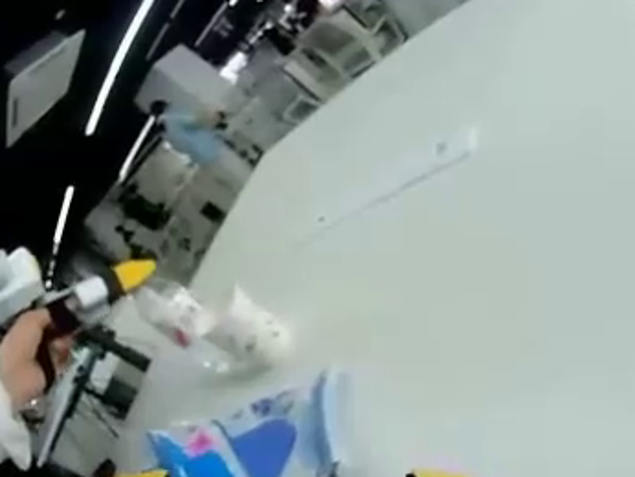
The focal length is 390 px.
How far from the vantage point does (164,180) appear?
15.416ft

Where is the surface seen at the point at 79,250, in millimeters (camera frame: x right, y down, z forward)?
(-3223, 57, 4609)

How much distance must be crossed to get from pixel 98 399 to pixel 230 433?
64.28 inches

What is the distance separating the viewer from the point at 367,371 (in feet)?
0.93

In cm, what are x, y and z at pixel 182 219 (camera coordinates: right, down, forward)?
(-166.4, -27.3, 464.7)

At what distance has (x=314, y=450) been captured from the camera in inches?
9.43

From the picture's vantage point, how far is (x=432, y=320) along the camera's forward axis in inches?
10.58

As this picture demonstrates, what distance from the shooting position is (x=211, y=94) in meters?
4.43

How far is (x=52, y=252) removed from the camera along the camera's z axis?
4.46m

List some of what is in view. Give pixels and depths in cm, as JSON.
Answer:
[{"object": "crumpled white wad", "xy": [256, 334], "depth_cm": 37.6}]

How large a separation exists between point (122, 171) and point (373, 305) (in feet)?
17.03

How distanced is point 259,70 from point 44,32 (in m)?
2.04

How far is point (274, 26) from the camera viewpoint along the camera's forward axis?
10.813ft

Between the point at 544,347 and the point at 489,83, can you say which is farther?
the point at 489,83

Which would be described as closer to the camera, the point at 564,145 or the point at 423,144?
the point at 564,145

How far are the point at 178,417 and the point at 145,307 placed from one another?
0.21 meters

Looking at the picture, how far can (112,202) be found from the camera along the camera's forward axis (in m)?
4.69

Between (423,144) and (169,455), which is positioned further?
(423,144)
